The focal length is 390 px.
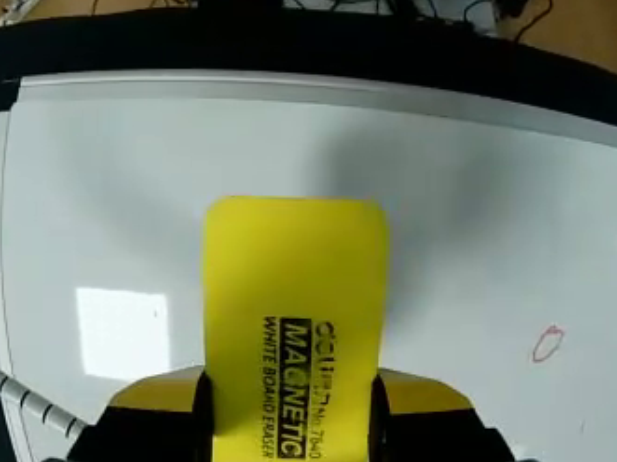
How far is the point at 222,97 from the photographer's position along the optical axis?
206 mm

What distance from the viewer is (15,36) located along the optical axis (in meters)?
0.194

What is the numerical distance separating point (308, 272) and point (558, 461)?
32.3cm

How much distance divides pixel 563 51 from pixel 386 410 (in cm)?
142.8

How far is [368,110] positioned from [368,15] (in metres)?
0.065

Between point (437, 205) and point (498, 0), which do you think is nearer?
point (437, 205)

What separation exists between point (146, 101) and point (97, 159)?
0.044 m

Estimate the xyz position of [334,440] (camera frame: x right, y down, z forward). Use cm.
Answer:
(0.7, 5.6, 9.4)

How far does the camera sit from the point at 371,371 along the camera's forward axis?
0.312 ft

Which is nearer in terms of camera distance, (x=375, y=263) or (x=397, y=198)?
(x=375, y=263)

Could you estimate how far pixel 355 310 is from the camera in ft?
0.312

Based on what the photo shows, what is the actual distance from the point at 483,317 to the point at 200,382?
7.61 inches

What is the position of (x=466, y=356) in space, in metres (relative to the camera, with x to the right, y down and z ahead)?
(0.101, 0.081, 0.227)

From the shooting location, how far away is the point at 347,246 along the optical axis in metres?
0.095

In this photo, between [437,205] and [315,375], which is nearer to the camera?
[315,375]

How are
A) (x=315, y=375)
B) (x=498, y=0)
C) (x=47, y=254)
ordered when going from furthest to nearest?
(x=498, y=0) > (x=47, y=254) > (x=315, y=375)

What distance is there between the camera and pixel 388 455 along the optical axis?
2.71 inches

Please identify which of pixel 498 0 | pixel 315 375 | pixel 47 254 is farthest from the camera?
pixel 498 0

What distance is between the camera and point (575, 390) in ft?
0.781

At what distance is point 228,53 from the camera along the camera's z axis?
20.8 cm

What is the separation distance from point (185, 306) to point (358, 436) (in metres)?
0.143

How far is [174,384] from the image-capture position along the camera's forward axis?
8.7cm

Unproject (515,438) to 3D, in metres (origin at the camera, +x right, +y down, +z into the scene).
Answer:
(0.156, 0.158, 0.236)
